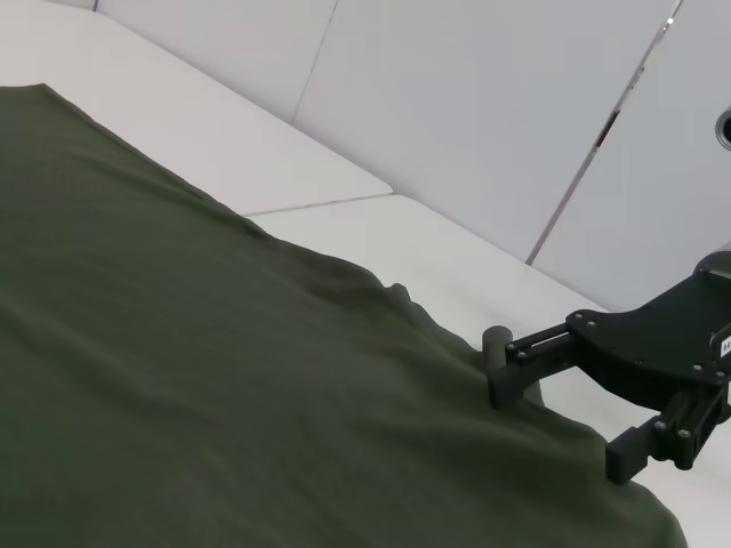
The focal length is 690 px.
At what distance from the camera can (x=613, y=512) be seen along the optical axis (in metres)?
0.42

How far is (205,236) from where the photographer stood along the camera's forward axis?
1.731ft

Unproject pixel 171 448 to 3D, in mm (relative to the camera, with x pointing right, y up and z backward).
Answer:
(-85, -78, -322)

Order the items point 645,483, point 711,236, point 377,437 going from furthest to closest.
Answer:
point 711,236
point 645,483
point 377,437

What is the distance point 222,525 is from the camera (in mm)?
296

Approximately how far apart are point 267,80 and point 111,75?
0.753 feet

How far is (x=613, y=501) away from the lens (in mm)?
424

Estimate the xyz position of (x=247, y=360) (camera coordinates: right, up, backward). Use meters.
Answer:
(-0.065, -0.048, -0.409)

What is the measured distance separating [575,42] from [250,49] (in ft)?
1.43

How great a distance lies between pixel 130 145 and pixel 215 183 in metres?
0.08

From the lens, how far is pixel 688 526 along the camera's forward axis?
1.501ft

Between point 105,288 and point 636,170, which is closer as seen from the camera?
point 105,288

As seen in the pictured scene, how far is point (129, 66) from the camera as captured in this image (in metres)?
0.87

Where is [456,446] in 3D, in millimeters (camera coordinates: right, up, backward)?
(59, -102, -419)

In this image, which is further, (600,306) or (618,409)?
(600,306)

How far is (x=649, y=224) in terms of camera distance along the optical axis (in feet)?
2.52

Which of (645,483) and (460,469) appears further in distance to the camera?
(645,483)

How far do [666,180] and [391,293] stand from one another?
385mm

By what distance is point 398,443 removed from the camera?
0.40m

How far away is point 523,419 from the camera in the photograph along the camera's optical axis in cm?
47.7

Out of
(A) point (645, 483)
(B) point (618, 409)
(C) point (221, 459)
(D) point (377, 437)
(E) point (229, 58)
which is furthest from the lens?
(E) point (229, 58)

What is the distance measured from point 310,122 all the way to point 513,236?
0.32 metres

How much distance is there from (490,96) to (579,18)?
0.12 metres
